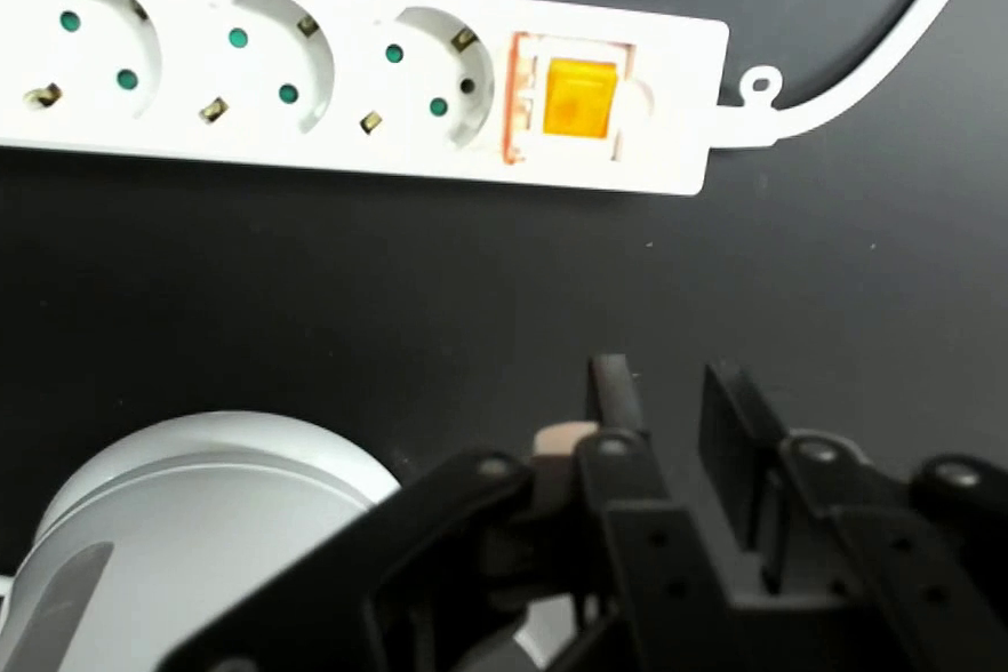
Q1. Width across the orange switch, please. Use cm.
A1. About 1.9 cm

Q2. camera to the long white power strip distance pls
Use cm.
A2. About 21.9 cm

